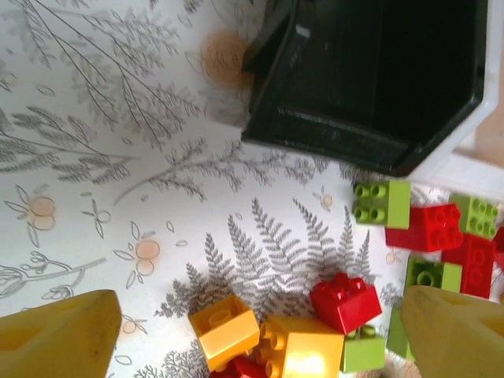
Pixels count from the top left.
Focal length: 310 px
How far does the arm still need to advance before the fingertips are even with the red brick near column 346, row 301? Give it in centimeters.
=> 6.9
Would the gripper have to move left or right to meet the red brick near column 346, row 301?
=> right
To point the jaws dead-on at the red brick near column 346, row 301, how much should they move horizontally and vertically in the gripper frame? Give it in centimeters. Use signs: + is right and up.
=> (5.4, -7.1)
